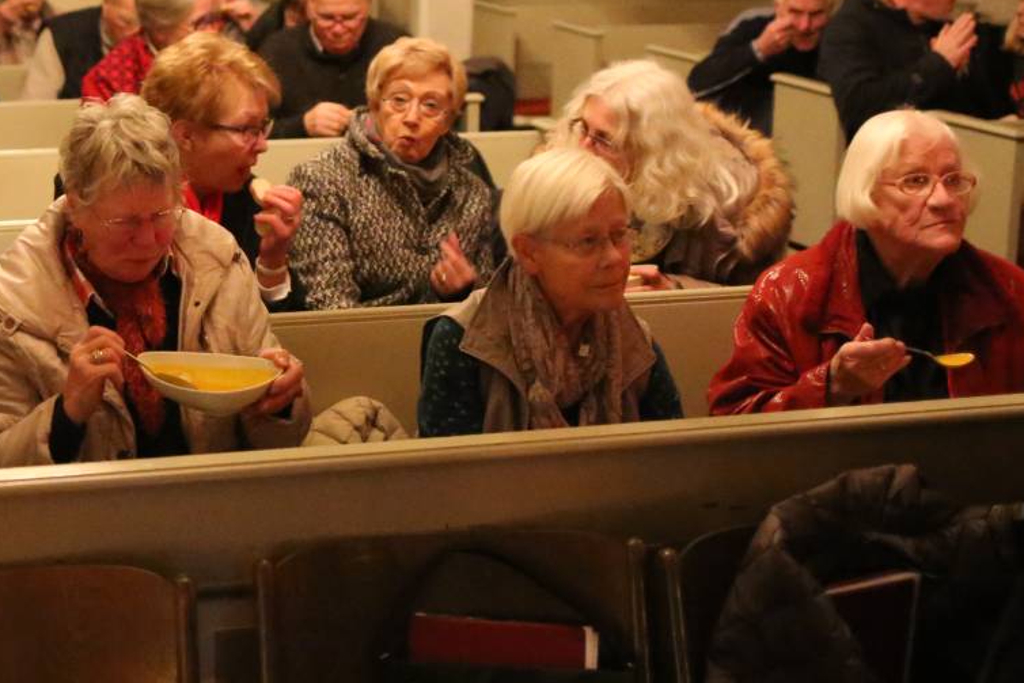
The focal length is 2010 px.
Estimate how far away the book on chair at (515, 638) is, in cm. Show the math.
Edges: (406, 636), (599, 648)
True span ≈ 24.0 cm
Apparent span = √((599 − 406)² + (648 − 636)²) = 193 px
Depth = focal length × true span ÷ apparent span = 2010 × 24.0 ÷ 193 = 249.9 cm
